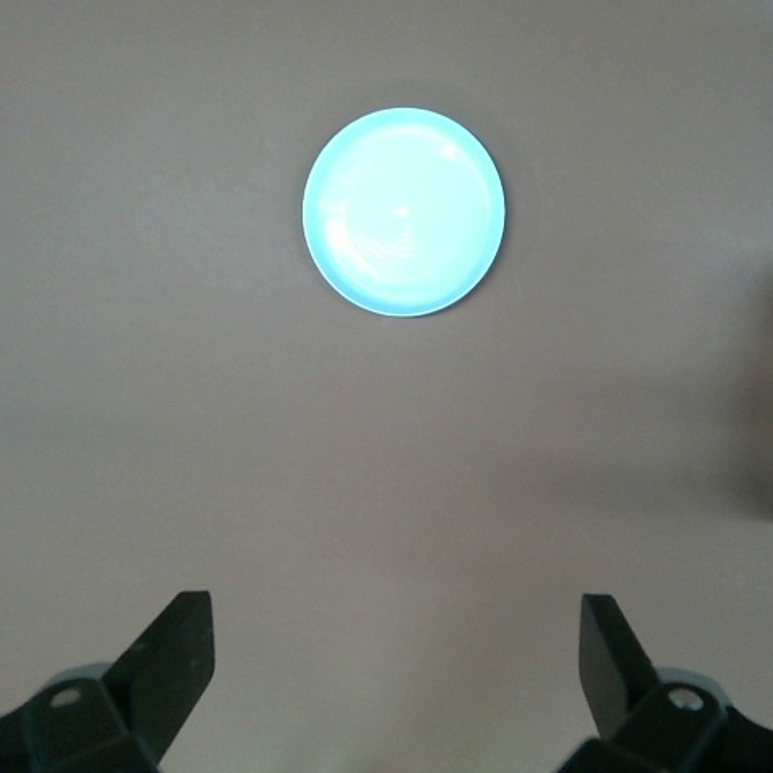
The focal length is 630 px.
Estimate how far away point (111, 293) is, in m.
0.613
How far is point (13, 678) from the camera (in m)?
0.687
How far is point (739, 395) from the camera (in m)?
0.589
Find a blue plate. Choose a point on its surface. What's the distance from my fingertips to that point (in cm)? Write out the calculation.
Where the fingertips would meet: pixel (395, 629), depth ≈ 16.4 cm
Blue plate: pixel (403, 210), depth ≈ 57.7 cm
Ahead = object depth - fingertip depth = 57.7 - 16.4 = 41.3 cm
Right of the fingertips ≈ -1.9 cm
Down from the fingertips ≈ -23.2 cm
Straight-line distance = √(ahead² + right² + down²) = √(41.3² + (-1.9)² + (-23.2)²) = 47.4 cm
